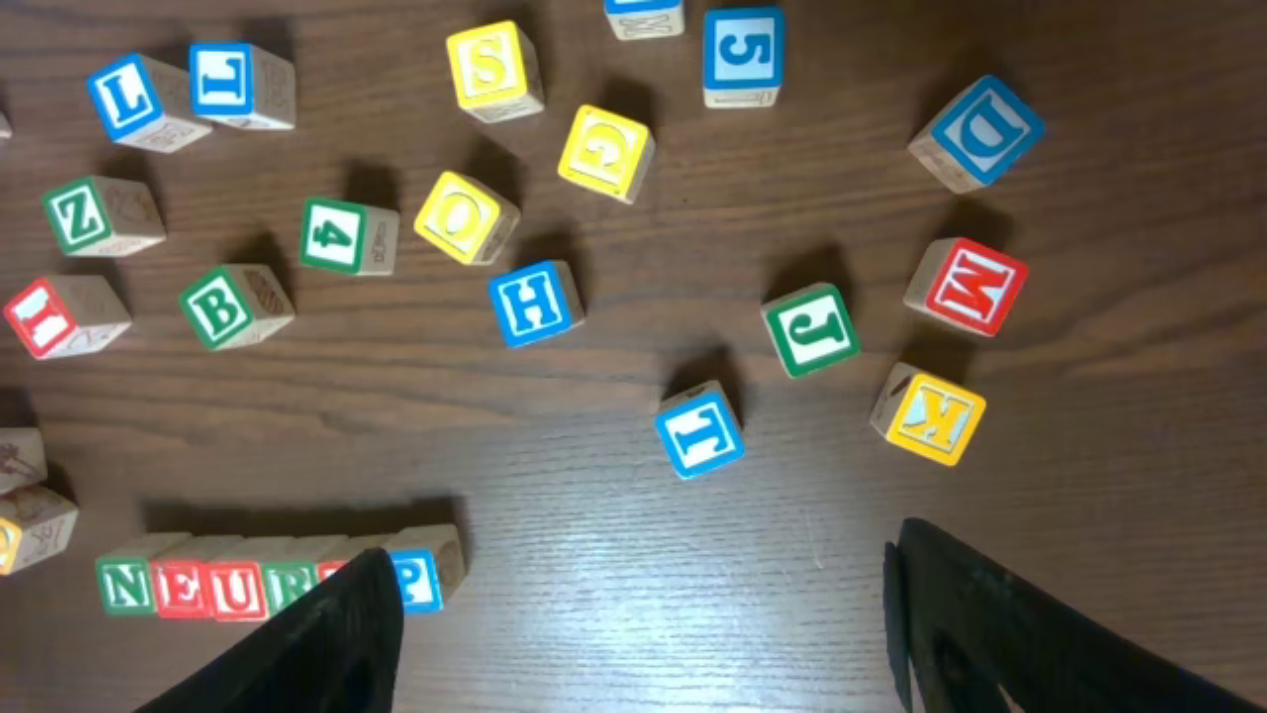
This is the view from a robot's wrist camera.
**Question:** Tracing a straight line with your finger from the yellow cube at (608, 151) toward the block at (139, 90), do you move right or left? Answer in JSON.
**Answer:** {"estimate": "left"}

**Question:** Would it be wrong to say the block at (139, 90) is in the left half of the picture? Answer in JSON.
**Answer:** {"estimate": "no"}

